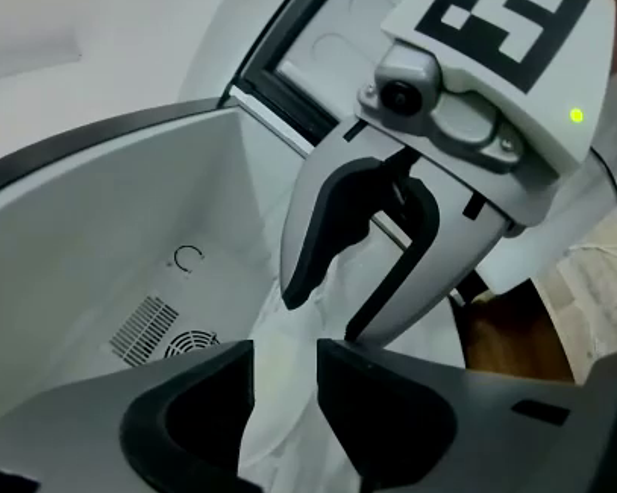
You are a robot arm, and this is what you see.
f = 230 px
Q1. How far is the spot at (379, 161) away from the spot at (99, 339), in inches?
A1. Close to 13.0 inches.

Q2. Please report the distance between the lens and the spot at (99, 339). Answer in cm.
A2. Roughly 19.5 centimeters.

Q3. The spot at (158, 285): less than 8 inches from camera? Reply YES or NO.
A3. NO

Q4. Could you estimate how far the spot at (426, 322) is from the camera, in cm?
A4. 35.9 centimeters from the camera.

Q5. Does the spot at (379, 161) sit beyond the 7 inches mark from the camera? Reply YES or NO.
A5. NO

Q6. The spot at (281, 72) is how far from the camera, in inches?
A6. I'd estimate 8.4 inches.

